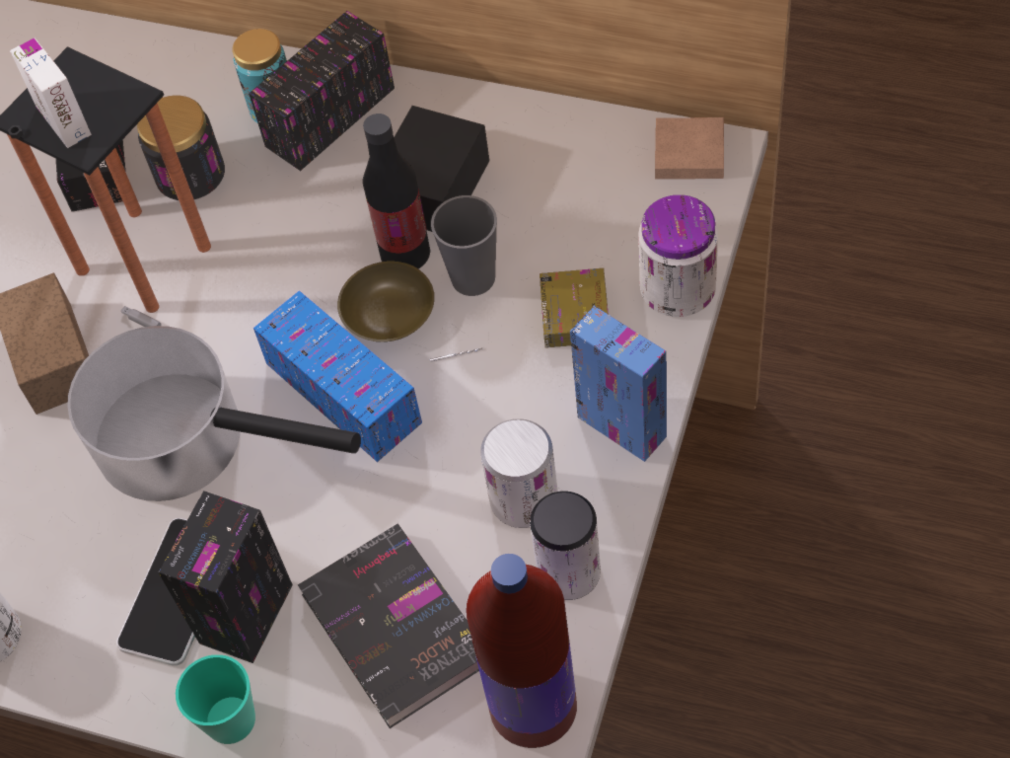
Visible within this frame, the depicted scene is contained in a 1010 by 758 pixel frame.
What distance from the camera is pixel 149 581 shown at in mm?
1806

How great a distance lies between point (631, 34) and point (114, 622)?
89.6 centimetres

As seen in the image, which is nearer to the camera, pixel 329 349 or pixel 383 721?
pixel 383 721

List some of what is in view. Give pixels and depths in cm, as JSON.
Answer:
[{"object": "can", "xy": [518, 469], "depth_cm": 172.6}, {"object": "bottle", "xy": [523, 651], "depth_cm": 148.6}]

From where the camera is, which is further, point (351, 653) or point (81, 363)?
point (81, 363)

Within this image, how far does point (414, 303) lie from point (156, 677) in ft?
1.70

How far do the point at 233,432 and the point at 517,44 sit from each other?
0.60 meters

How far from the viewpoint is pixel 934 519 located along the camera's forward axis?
2514 millimetres

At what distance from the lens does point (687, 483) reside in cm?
258.0

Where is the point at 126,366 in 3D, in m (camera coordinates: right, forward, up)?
(-0.424, 1.914, 0.014)

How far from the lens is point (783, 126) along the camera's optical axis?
293.3 cm

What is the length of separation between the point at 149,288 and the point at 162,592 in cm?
37.5

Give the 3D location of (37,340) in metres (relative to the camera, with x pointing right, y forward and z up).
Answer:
(-0.524, 1.917, 0.044)

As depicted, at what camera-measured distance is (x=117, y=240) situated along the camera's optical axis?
1.89 meters

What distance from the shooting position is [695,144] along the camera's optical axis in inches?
80.56

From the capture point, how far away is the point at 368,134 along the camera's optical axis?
182.3 cm

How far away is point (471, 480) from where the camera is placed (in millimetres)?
1849

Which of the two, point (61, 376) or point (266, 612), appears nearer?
point (266, 612)
